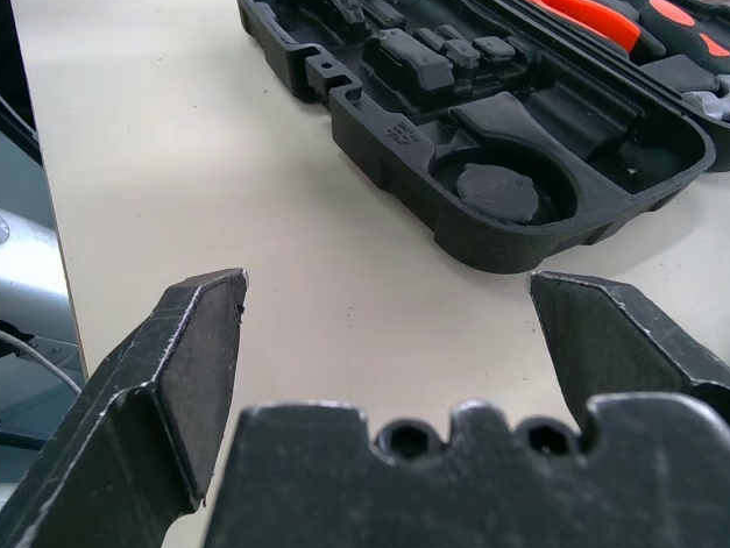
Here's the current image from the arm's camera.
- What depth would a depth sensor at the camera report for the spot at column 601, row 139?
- The spot at column 601, row 139 sits about 8.5 inches away.
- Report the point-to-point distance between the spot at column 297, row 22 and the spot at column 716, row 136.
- Approximately 8.8 inches.
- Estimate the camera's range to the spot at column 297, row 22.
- Roughly 10.5 inches from the viewpoint.
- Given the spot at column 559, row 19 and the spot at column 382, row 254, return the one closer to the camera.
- It's the spot at column 382, row 254.
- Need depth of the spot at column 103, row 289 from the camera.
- Around 5.9 inches.
